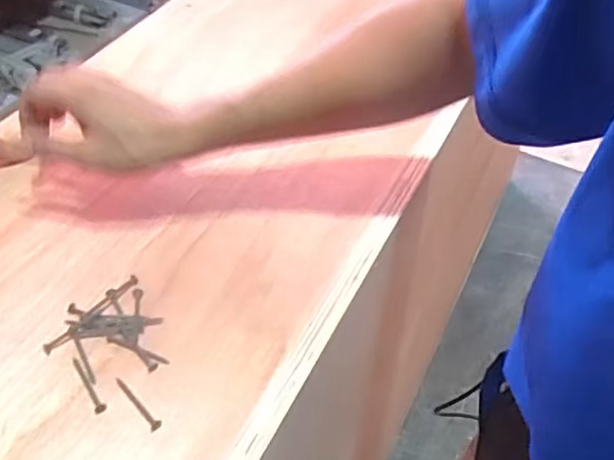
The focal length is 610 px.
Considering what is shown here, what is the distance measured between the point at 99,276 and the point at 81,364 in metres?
0.08

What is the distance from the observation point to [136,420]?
39.6cm

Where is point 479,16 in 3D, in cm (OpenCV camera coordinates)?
(10.1, -12.4, 35.9)

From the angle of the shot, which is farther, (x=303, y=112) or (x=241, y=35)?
(x=241, y=35)

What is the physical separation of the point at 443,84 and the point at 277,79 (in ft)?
0.38

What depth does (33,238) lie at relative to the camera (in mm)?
504

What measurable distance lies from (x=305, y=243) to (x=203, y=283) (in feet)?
0.29

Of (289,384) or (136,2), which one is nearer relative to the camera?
(289,384)

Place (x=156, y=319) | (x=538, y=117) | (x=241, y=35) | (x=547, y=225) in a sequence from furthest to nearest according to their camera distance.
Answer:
(x=547, y=225)
(x=241, y=35)
(x=156, y=319)
(x=538, y=117)

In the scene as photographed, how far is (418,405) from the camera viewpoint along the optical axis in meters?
1.33

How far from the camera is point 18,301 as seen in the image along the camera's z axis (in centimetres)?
46.3

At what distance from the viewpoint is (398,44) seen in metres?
0.41

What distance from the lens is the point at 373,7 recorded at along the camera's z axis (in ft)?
2.77

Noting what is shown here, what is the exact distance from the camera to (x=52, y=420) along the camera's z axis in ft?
1.30

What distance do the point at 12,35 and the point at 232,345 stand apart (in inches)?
77.55

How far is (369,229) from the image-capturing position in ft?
1.67

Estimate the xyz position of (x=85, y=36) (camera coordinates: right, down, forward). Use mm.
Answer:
(-750, -655, 2082)

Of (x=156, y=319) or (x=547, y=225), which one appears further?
(x=547, y=225)

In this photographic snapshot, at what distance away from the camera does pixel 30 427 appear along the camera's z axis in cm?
39.4

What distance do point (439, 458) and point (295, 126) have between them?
3.261 ft

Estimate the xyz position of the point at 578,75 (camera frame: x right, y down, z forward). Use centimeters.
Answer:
(13.9, -7.9, 31.4)

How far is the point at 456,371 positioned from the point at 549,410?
3.573ft

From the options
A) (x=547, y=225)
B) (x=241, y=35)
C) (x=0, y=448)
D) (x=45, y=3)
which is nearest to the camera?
(x=0, y=448)
